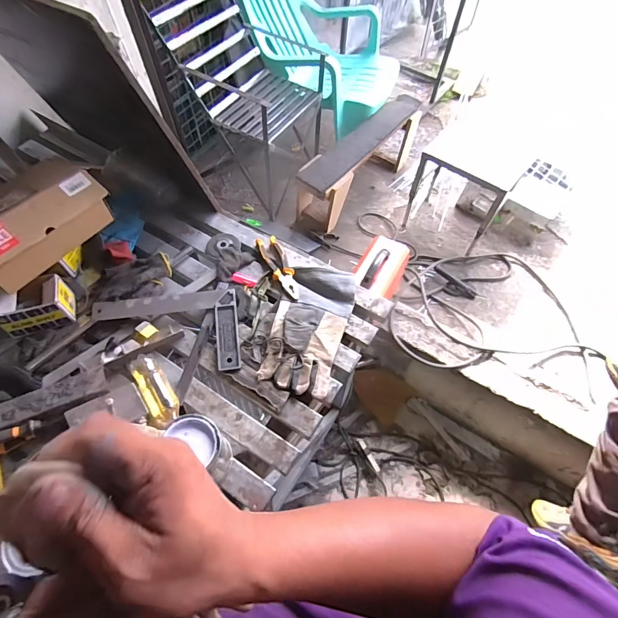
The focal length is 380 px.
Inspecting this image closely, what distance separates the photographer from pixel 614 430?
3.262 ft

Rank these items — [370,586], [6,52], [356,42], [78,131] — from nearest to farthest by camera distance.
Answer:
[370,586]
[6,52]
[78,131]
[356,42]

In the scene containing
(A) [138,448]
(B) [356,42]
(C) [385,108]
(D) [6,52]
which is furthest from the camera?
(B) [356,42]

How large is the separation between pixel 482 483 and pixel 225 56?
82.10 inches

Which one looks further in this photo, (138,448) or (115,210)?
(115,210)

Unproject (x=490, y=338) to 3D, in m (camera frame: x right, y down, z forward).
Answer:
(0.703, 0.115, 1.466)

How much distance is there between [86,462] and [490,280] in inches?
68.04

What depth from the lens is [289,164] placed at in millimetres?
1654

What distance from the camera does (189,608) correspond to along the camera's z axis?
207 millimetres

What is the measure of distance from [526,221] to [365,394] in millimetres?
1087

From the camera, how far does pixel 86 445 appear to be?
201mm

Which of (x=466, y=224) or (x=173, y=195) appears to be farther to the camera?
(x=466, y=224)

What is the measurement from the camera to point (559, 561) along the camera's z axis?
26.8cm

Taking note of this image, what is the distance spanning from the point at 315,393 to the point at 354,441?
858 mm

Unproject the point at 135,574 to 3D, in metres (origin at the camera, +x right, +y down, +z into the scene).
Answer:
(-0.087, 0.132, 0.189)

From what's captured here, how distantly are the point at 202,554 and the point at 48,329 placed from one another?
2.528 ft

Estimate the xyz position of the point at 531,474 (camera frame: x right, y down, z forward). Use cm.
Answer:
(86.4, 64.2, 147.1)

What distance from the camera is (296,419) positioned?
728 millimetres

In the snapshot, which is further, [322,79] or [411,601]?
[322,79]

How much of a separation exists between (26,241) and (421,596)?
818 millimetres

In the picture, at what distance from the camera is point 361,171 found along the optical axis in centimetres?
199.6

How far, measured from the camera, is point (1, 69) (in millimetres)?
1005

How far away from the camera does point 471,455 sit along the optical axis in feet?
5.005
